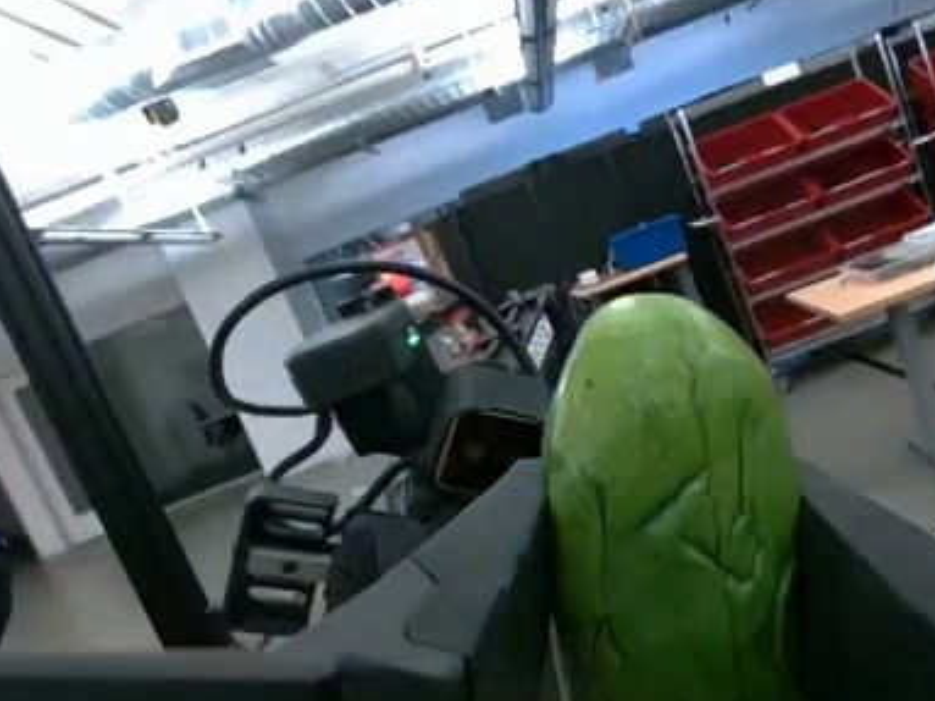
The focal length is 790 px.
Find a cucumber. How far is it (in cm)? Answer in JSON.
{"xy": [670, 470], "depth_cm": 8.0}
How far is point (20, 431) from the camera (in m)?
4.89
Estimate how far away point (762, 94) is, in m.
4.45
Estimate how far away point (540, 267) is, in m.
4.64
